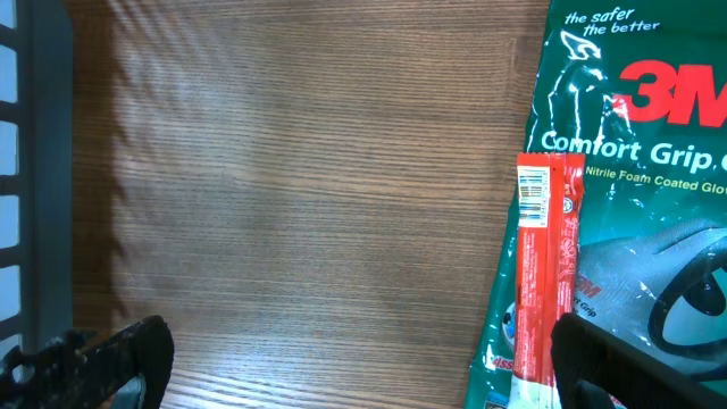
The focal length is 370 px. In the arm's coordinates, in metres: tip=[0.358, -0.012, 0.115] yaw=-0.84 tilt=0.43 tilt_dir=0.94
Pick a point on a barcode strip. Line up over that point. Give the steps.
Barcode strip: pixel (534, 175)
Where the gripper would land: (382, 255)
Error right in the picture ≈ 0.081 m
Error up in the picture ≈ 0.047 m
Picture right, in the arm's axes = (cos(yaw), sin(yaw)) = (cos(-0.84), sin(-0.84)) = (0.667, -0.745)
Picture up, in the arm's axes = (-sin(yaw), cos(yaw)) = (0.745, 0.667)
Move = error right × picture right + error up × picture up = 0.081 × (0.667, -0.745) + 0.047 × (0.745, 0.667) = (0.089, -0.029) m
New position = tip + move = (0.358, -0.012) + (0.089, -0.029) = (0.447, -0.041) m
Distance to move = √(0.089² + (-0.029)²) = 0.094 m
Lined up to begin with (within 0.02 m)? 0.094 ≥ 0.02, so no
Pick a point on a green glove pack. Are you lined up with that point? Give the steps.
Green glove pack: pixel (629, 98)
Where the gripper would land: (382, 255)
Error right in the picture ≈ 0.124 m
Error up in the picture ≈ 0.085 m
Picture right, in the arm's axes = (cos(yaw), sin(yaw)) = (cos(-0.84), sin(-0.84)) = (0.667, -0.745)
Picture up, in the arm's axes = (-sin(yaw), cos(yaw)) = (0.745, 0.667)
Move = error right × picture right + error up × picture up = 0.124 × (0.667, -0.745) + 0.085 × (0.745, 0.667) = (0.146, -0.036) m
New position = tip + move = (0.358, -0.012) + (0.146, -0.036) = (0.504, -0.048) m
Distance to move = √(0.146² + (-0.036)²) = 0.150 m
Lined up (within 0.02 m)? 0.150 ≥ 0.02, so no
